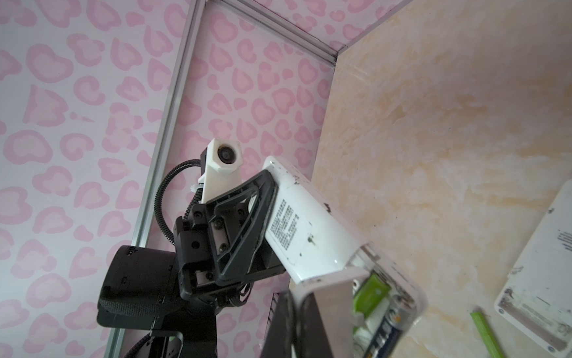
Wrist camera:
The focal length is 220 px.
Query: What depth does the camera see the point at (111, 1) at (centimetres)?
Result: 50.9 cm
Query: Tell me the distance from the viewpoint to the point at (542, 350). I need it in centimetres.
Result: 18.9 cm
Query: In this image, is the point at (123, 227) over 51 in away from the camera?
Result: No
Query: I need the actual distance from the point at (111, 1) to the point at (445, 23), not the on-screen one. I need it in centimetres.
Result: 68.1 cm
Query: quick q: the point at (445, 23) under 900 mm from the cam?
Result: Yes
